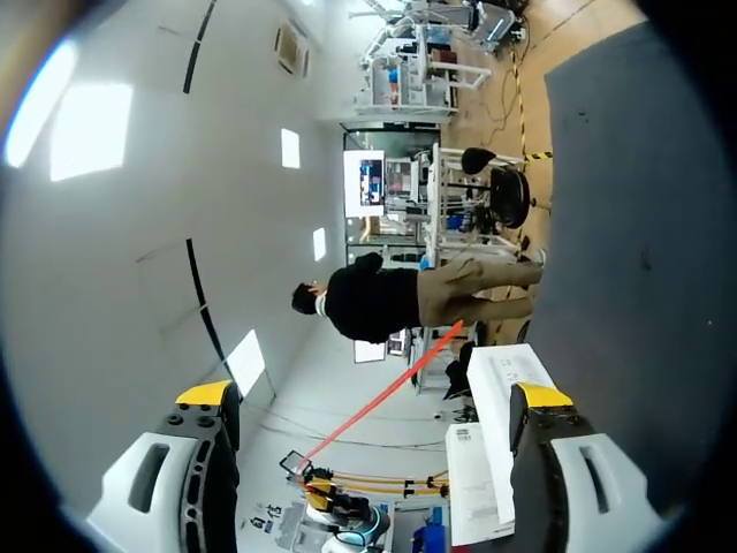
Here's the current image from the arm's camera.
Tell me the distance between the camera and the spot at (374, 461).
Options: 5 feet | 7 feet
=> 7 feet
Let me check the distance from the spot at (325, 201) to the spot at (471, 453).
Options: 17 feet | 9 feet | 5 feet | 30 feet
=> 17 feet
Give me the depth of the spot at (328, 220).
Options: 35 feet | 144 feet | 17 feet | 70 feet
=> 17 feet
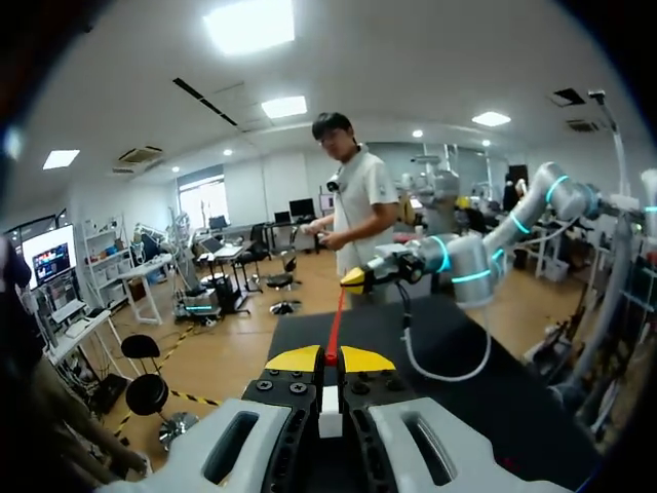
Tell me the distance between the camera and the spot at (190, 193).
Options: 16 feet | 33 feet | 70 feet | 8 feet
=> 16 feet
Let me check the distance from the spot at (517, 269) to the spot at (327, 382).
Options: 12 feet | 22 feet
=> 12 feet
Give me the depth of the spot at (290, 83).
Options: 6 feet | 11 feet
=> 6 feet
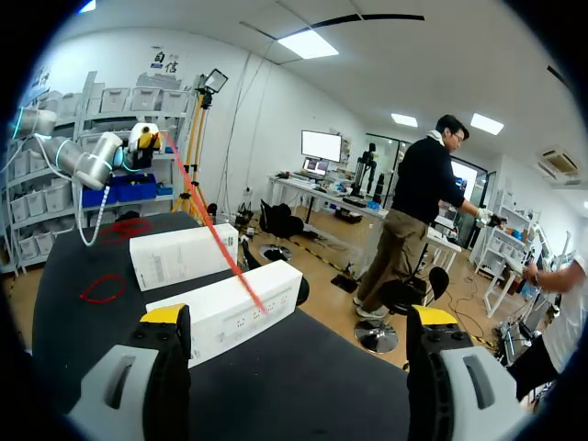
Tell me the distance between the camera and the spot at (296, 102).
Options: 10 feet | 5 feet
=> 10 feet
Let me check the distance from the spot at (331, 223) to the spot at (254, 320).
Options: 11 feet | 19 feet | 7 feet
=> 11 feet
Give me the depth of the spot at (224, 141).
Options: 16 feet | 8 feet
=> 8 feet
